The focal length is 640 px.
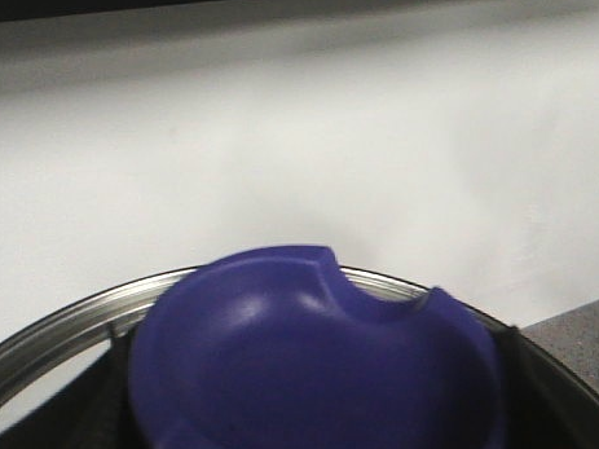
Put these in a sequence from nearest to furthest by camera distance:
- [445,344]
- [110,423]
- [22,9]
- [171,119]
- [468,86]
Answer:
[110,423], [445,344], [22,9], [171,119], [468,86]

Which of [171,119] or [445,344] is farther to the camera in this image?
[171,119]

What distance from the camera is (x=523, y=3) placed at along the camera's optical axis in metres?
0.39

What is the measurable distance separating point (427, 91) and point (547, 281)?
0.22 m

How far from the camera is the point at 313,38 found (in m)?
0.35

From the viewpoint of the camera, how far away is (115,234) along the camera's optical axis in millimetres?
352

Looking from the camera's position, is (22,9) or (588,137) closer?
(22,9)

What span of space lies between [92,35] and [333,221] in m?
0.18

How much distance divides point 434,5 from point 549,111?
13.0 cm

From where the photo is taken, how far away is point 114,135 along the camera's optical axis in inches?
12.86

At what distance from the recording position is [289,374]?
11.0cm

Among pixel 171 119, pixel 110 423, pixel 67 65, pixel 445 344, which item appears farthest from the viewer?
pixel 171 119

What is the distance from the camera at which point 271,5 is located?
0.33m

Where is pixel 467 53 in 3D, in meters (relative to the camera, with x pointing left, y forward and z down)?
(-0.105, 0.391, -0.107)

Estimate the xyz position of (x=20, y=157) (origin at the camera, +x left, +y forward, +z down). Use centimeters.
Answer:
(13.4, 31.3, -3.3)

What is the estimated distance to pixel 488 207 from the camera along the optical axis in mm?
457

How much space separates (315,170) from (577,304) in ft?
1.00

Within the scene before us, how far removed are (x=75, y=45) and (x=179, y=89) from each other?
0.175 ft

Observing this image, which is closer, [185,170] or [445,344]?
[445,344]

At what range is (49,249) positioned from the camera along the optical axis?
34.0 centimetres

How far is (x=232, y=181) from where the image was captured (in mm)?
366

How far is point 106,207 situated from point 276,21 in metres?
0.13

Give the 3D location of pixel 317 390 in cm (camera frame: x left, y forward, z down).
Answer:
(-0.3, 10.8, 2.7)
